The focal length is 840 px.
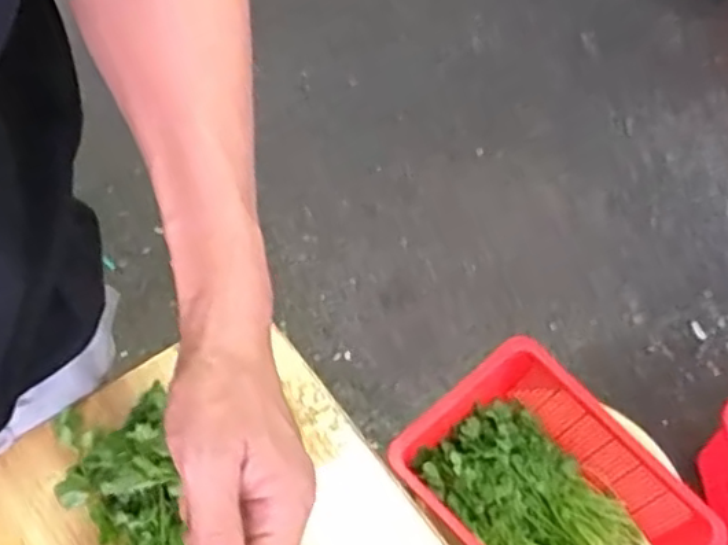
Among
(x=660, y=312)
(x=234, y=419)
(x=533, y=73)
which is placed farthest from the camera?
(x=533, y=73)

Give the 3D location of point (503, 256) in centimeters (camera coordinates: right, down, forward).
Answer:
(26.1, -1.9, 169.9)

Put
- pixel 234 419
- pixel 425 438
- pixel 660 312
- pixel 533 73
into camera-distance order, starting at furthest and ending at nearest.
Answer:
pixel 533 73 > pixel 660 312 > pixel 425 438 > pixel 234 419

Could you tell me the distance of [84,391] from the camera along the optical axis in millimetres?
565

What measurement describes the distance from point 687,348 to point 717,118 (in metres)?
0.596

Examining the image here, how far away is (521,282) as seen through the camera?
5.484ft

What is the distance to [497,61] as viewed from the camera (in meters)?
1.992

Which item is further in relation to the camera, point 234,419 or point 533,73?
point 533,73

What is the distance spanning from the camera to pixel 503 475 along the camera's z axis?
0.881 meters

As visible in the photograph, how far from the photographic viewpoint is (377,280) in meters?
1.621

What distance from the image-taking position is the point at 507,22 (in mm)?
2045

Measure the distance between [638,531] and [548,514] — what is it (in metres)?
0.105

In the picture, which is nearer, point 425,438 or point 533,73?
point 425,438

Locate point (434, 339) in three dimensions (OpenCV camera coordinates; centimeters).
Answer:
(12.5, 13.1, 156.7)

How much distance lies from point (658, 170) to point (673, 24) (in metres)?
0.428

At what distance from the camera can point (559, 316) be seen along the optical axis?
1653 mm

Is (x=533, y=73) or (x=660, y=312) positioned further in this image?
(x=533, y=73)

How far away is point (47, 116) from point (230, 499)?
22.1 centimetres

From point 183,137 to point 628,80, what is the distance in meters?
1.755

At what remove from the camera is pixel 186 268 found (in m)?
0.390

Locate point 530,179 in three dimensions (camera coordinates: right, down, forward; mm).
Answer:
(327, -173, 1817)

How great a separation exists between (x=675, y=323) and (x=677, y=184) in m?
0.341

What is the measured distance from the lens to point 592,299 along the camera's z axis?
66.17 inches
